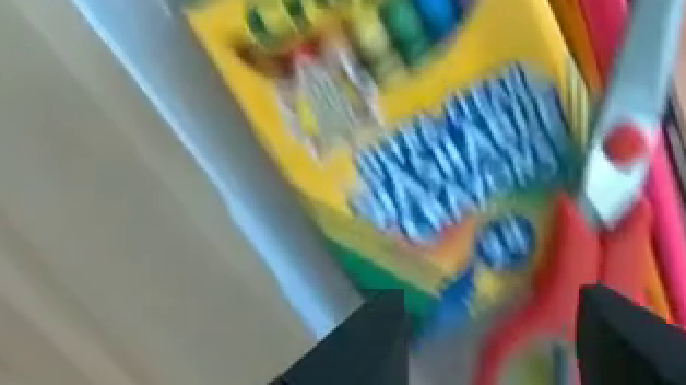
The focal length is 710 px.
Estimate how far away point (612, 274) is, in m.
0.184
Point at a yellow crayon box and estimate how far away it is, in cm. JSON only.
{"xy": [385, 47], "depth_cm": 15.6}
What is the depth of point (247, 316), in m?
0.199
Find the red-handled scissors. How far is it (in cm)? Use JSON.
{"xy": [599, 232], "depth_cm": 17.9}
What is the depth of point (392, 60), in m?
0.157
